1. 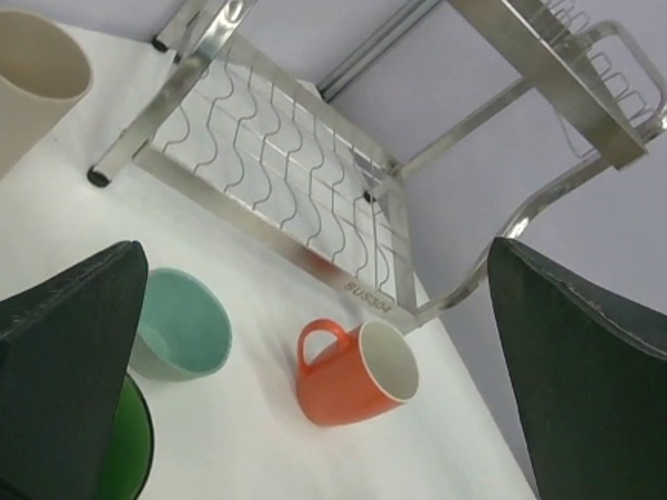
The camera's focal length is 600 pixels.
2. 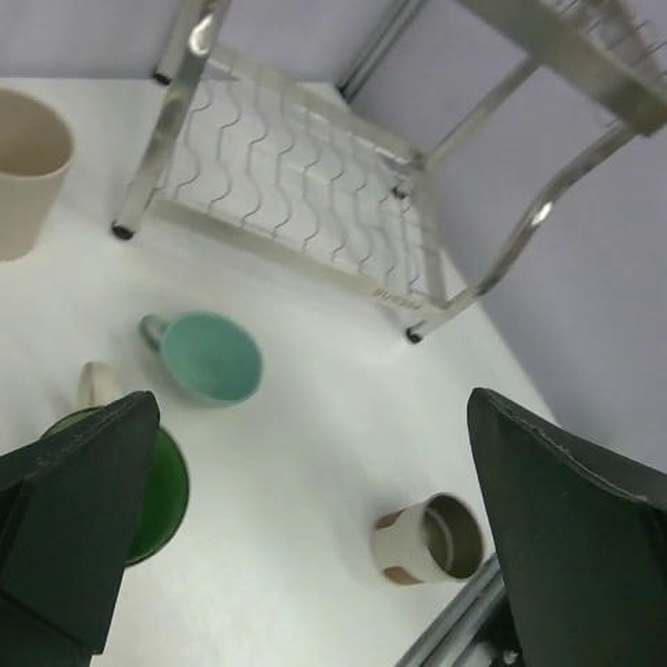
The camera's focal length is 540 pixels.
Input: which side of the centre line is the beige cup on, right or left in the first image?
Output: left
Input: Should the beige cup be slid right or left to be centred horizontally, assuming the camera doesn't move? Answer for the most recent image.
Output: right
